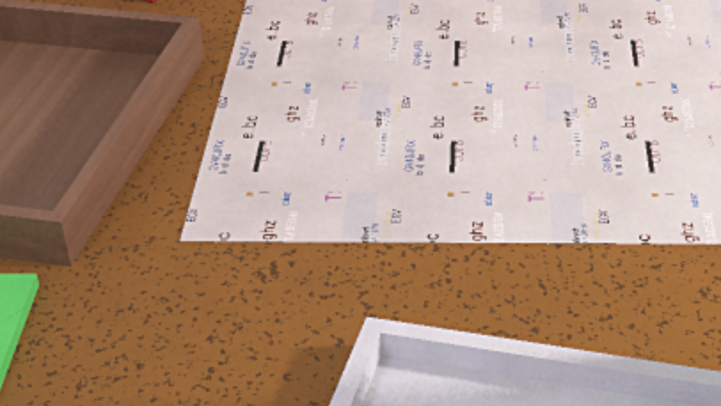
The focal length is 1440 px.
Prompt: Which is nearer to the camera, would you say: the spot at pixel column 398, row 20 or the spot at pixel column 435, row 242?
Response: The closer one is the spot at pixel column 435, row 242.

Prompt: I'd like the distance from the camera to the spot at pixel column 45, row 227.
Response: That's 594mm.

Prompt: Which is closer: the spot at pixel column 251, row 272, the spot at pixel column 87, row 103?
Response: The spot at pixel column 251, row 272 sits closer.

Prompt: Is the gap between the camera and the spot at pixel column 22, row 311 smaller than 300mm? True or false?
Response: False

